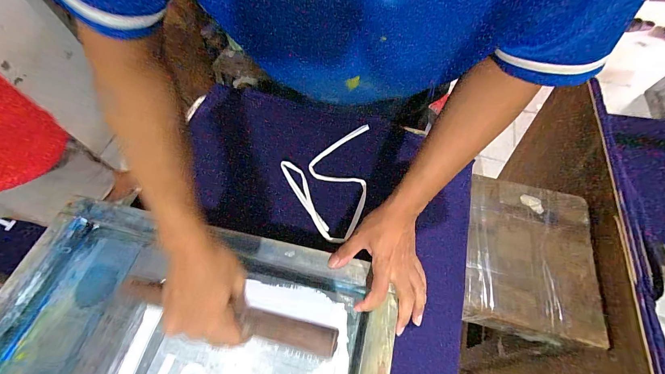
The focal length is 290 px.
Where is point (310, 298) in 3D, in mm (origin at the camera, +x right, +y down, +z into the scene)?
(-34, 174, 461)

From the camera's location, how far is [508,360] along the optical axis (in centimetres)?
68.7

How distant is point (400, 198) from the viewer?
41.2 cm

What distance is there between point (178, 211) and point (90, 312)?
306 mm

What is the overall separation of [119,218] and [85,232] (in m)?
0.08

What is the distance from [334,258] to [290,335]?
136 millimetres

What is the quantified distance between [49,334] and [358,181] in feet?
1.78

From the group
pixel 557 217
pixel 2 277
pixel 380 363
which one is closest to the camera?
pixel 380 363

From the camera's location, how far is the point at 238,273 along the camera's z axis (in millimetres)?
345

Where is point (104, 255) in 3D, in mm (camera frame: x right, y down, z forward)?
(-390, 118, 504)

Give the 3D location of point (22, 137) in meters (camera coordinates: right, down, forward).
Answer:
(-0.709, -0.113, 0.674)

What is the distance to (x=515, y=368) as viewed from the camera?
2.148 ft

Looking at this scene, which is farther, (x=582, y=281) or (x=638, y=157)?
(x=638, y=157)

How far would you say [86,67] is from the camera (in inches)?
54.52

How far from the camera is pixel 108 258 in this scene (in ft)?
1.64

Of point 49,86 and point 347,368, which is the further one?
point 49,86

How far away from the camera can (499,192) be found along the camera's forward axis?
1.982 feet

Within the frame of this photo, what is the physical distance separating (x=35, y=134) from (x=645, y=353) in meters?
1.24

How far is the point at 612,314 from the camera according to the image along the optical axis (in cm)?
47.0

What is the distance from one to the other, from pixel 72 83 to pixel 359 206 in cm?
156.5

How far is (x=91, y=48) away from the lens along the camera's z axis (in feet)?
1.01

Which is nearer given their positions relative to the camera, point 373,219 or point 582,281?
point 373,219

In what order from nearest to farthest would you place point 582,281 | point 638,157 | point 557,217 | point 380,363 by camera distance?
point 380,363, point 582,281, point 557,217, point 638,157
